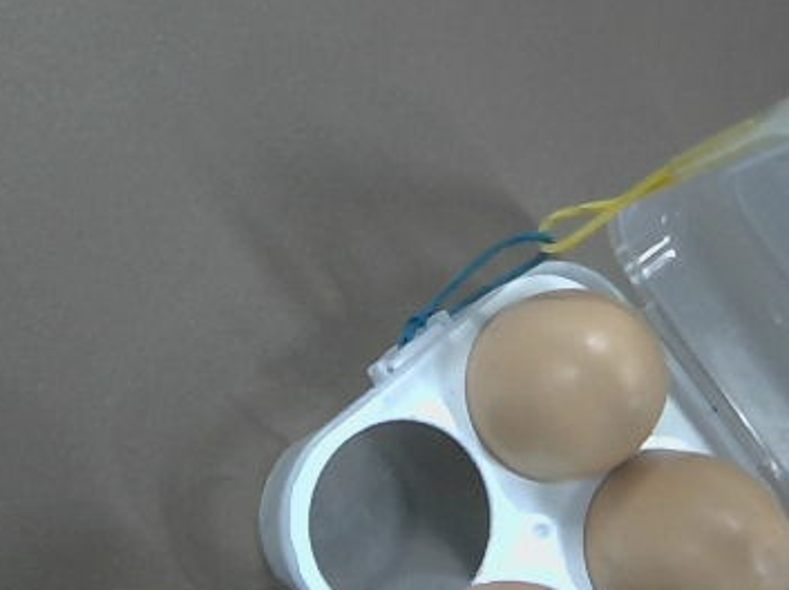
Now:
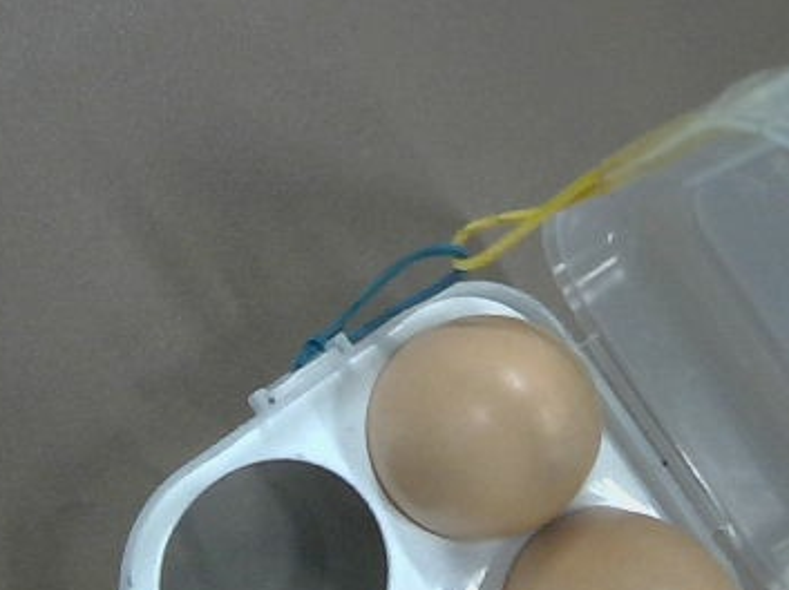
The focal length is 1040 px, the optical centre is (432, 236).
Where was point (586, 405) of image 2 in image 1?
[657, 361]
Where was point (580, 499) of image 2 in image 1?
[647, 443]
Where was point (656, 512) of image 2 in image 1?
[709, 452]
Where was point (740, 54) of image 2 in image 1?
[746, 46]
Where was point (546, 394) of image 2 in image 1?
[624, 353]
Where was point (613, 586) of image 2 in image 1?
[682, 511]
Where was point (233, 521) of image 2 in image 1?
[349, 480]
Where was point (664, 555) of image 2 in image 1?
[723, 483]
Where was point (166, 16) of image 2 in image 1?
[253, 44]
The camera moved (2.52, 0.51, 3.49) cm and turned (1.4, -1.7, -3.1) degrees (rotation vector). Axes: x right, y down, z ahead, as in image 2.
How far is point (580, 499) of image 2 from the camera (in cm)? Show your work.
Same point in image 1: (647, 443)
Lens distortion: small
Corrected for the turn = (647, 443) rotated by (-1.4, 1.7, 3.1) degrees = (668, 483)
Parallax in x = 668 − 580 = 88 px
Pixels from centre = 668 − 432 = 236 px
Depth = (focal length × move right − pixels from centre × move ahead) / parallax = (1040 × 2.52 − 236 × 3.49) / 88 = (2620.8 − 823.64) / 88 = 1797.16 / 88 = 20.4 cm
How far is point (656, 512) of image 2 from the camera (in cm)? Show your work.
Same point in image 1: (709, 452)
Lens distortion: small
Corrected for the turn = (709, 452) rotated by (-1.4, 1.7, 3.1) degrees = (731, 496)
Parallax in x = 731 − 656 = 75 px
Pixels from centre = 731 − 432 = 299 px
Depth = (focal length × move right − pixels from centre × move ahead) / parallax = (1040 × 2.52 − 299 × 3.49) / 75 = (2620.8 − 1043.51) / 75 = 1577.29 / 75 = 21.0 cm
